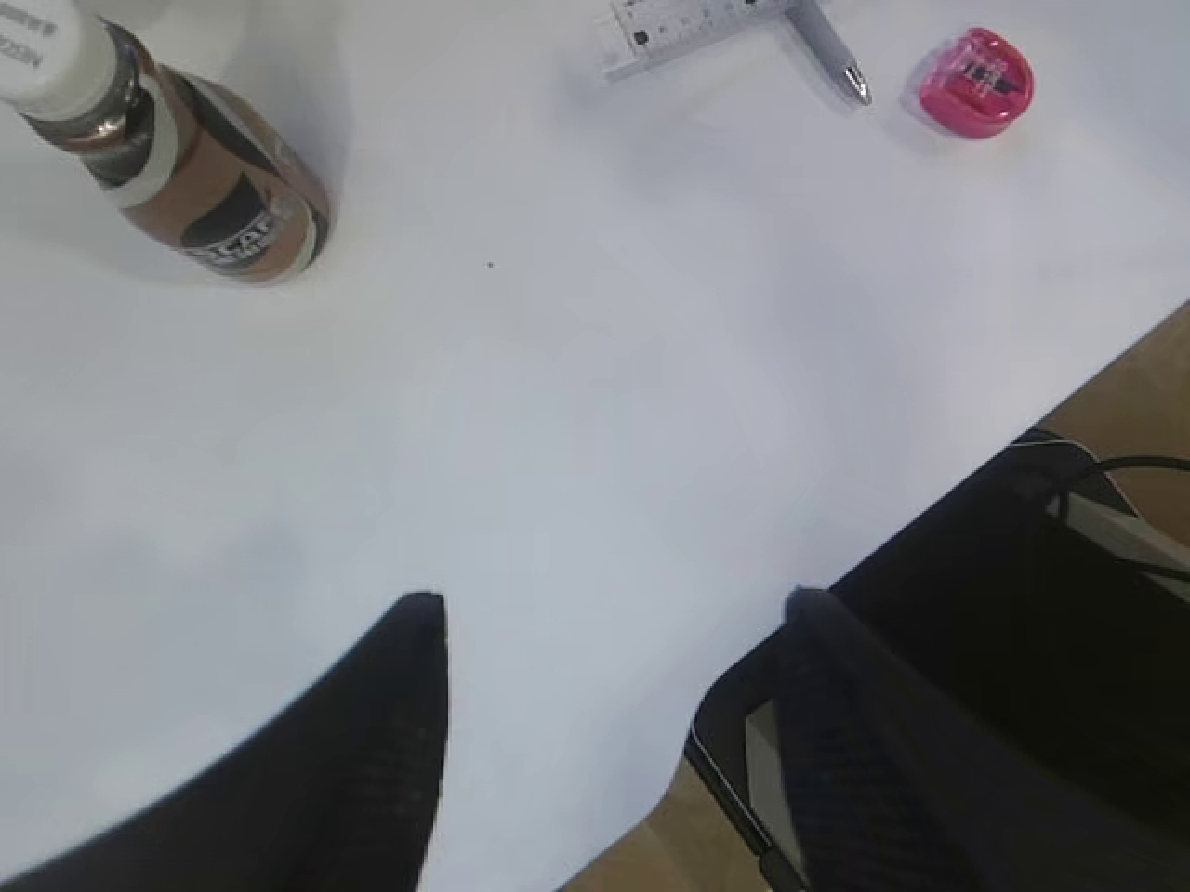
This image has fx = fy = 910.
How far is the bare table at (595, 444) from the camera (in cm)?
38.0
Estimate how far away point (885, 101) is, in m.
0.393
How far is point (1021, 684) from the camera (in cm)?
54.9
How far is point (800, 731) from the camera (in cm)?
10.9
